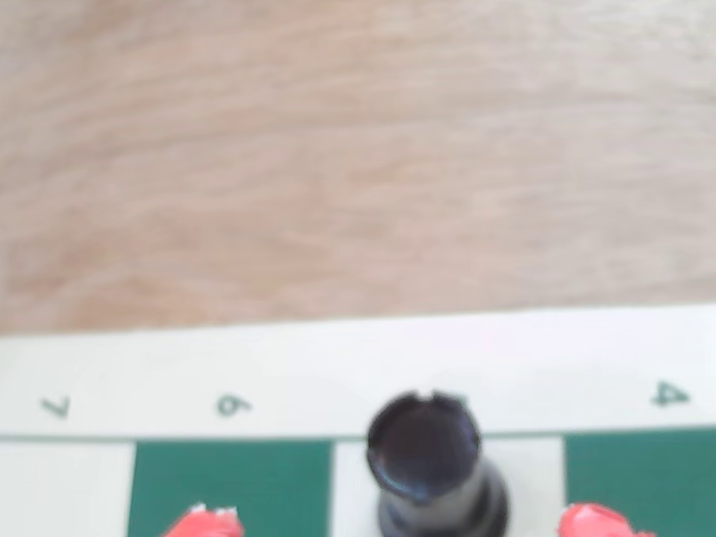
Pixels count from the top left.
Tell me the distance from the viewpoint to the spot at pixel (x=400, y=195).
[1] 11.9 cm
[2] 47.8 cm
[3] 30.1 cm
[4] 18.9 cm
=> 4
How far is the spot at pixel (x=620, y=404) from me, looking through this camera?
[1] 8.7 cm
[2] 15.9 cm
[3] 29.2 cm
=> 2
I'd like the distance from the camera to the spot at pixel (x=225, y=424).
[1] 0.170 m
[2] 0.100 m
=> 1
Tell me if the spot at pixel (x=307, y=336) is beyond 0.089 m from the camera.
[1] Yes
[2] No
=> 1
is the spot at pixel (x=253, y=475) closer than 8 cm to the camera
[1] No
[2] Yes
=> 1
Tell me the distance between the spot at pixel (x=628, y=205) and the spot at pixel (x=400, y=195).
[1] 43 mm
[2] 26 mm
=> 1
